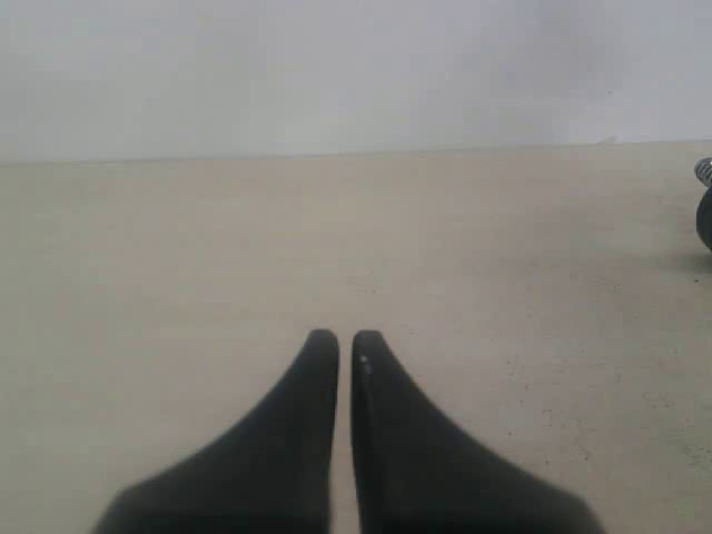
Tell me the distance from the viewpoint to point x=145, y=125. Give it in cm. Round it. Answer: 64
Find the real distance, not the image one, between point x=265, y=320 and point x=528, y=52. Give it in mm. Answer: 436
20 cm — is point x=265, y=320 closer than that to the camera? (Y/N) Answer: N
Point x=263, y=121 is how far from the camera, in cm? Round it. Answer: 65
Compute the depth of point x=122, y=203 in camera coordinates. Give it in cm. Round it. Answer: 57
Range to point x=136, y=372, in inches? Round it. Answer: 14
